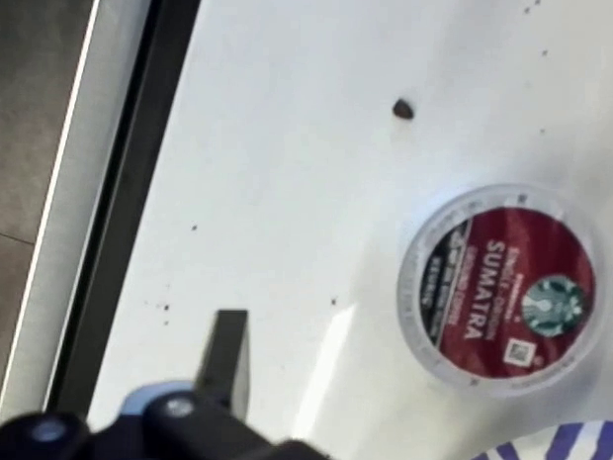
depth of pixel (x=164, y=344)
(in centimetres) Approx. 21.7cm
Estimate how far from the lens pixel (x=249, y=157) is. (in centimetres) Approx. 20.6cm
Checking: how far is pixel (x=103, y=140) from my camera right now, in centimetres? Approx. 25.6cm
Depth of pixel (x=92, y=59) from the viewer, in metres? Approx. 0.251m
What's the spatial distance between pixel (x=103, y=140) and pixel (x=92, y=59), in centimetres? Approx. 2.7cm
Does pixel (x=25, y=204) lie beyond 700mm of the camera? Yes
